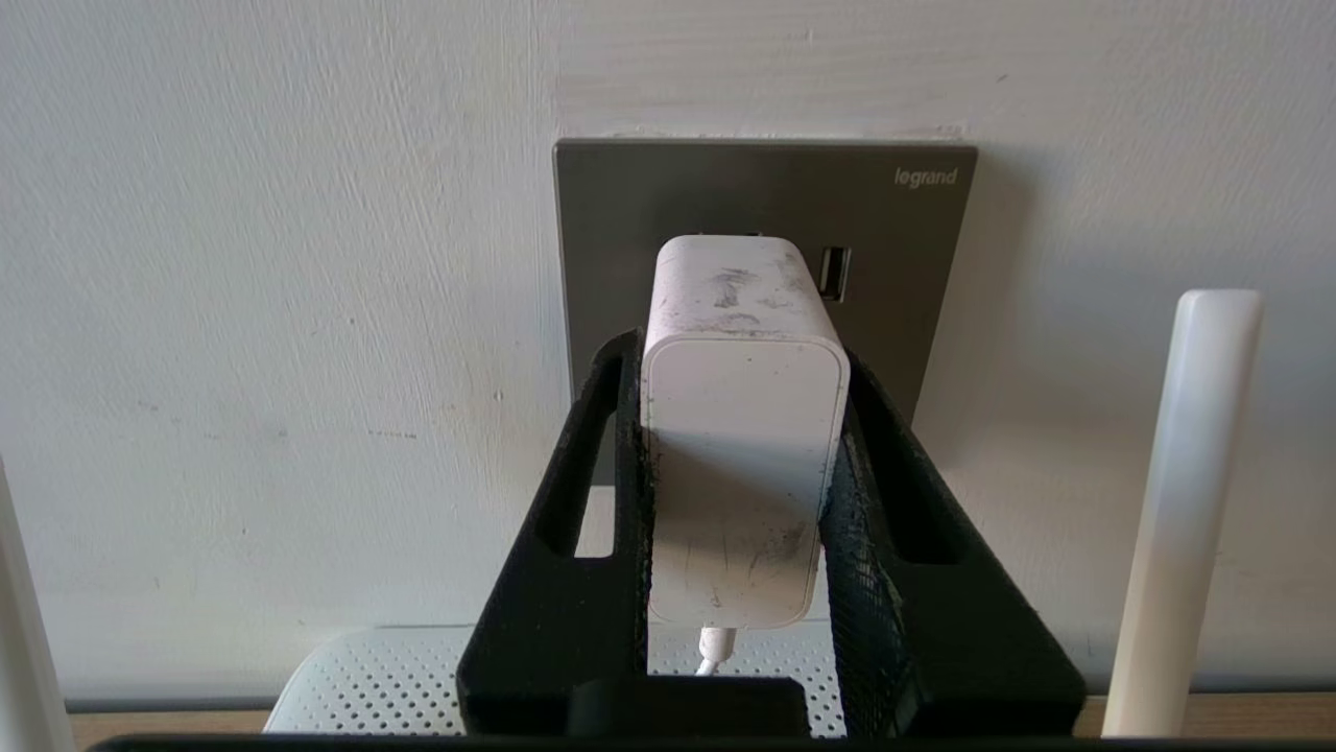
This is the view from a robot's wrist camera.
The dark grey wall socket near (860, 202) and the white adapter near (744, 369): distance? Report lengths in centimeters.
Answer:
7.5
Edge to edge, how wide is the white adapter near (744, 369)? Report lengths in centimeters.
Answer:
2.8
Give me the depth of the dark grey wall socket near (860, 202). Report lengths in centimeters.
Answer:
14.9
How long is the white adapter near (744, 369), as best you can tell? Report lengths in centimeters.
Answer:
6.8
